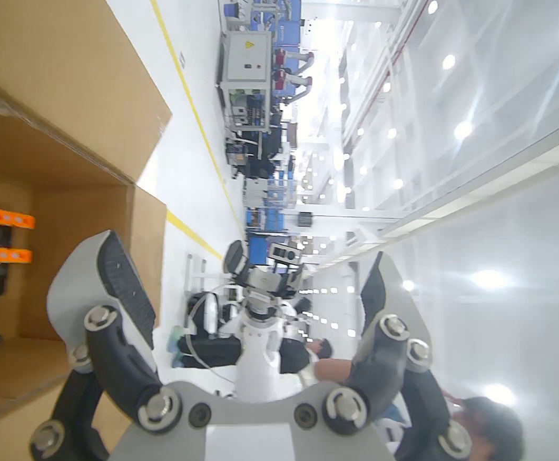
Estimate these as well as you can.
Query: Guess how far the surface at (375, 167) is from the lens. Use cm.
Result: 664
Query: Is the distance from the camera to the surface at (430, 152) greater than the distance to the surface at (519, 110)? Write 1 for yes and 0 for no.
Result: 1
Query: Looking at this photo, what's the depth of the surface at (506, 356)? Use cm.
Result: 364
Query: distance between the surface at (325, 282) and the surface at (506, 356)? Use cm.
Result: 474
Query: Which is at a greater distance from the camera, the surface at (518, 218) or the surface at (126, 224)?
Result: surface at (518, 218)
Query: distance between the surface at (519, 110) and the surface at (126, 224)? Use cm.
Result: 505
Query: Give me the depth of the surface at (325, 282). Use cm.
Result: 797
